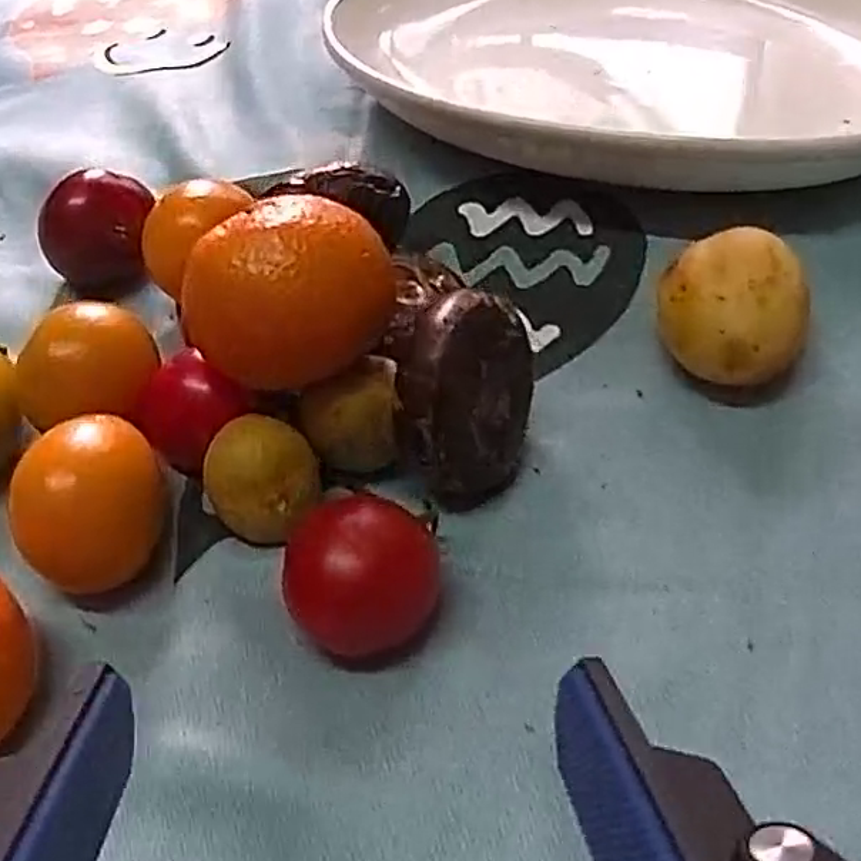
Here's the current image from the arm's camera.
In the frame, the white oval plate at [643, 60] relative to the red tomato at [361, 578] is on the right.
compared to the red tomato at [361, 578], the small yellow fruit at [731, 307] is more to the right in this shot.
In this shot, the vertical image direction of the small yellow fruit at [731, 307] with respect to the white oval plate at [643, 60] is down.
